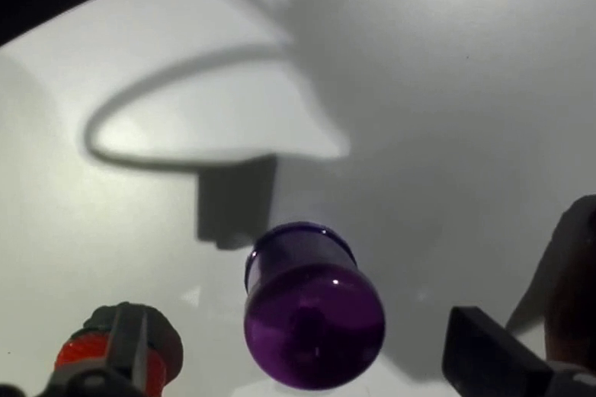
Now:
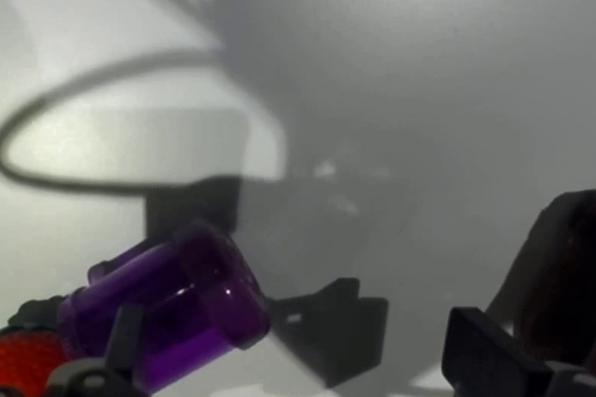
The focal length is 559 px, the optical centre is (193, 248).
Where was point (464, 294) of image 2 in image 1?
[490, 292]
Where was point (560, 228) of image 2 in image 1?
[582, 229]
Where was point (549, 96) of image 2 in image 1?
[563, 108]
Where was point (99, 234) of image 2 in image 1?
[158, 245]
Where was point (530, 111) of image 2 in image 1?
[545, 123]
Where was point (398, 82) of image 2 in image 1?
[418, 103]
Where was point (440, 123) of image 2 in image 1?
[460, 137]
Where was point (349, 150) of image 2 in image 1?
[377, 164]
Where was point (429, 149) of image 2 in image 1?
[451, 161]
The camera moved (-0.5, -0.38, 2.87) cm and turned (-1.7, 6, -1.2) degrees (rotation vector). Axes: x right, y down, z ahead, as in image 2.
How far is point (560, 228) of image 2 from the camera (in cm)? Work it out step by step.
Match in image 1: (582, 229)
Lens distortion: small
Corrected for the turn = (582, 229) rotated by (1.7, -6, 1.2) degrees = (502, 221)
Parallax in x = 502 - 560 = -58 px
Pixels from centre = 502 - 193 = 309 px
Depth = (focal length * move right - pixels from centre * move ahead) / parallax = (559 * (-0.5) - 309 * 2.87) / (-58) = (-279.5 - 886.83) / (-58) = -1166.33 / (-58) = 20.1 cm
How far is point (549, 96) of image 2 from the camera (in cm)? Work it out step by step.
Match in image 1: (563, 108)
Lens distortion: small
Corrected for the turn = (563, 108) rotated by (1.7, -6, 1.2) degrees = (489, 106)
Parallax in x = 489 - 549 = -60 px
Pixels from centre = 489 - 193 = 296 px
Depth = (focal length * move right - pixels from centre * move ahead) / parallax = (559 * (-0.5) - 296 * 2.87) / (-60) = (-279.5 - 849.52) / (-60) = -1129.02 / (-60) = 18.8 cm
